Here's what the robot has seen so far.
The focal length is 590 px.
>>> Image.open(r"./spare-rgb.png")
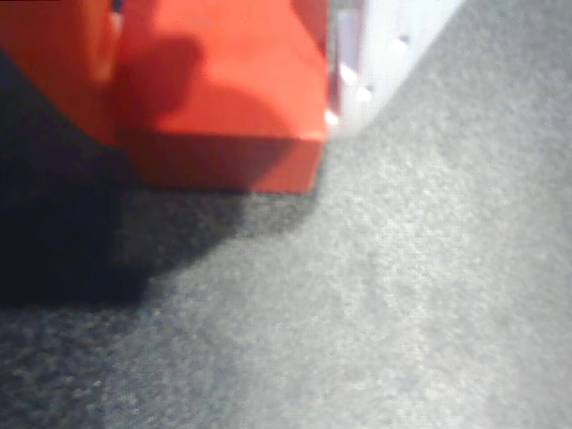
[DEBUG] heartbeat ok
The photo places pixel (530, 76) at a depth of 13 cm.
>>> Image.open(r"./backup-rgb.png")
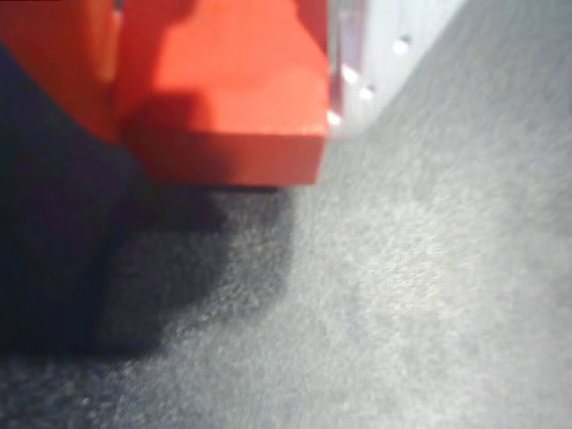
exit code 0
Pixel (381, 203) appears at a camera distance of 14 cm.
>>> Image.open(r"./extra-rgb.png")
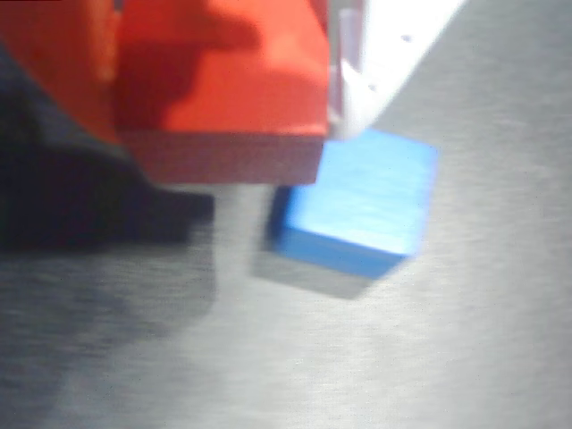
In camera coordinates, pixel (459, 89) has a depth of 17 cm.
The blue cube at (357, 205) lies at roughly 13 cm from the camera.
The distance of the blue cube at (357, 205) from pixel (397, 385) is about 5 cm.
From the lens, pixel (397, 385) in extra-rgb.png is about 14 cm away.
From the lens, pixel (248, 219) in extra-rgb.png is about 15 cm away.
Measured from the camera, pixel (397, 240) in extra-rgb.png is 12 cm away.
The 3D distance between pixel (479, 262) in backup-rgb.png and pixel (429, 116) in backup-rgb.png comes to 4 cm.
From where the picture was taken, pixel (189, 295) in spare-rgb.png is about 12 cm away.
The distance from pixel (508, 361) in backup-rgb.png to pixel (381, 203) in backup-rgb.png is 5 cm.
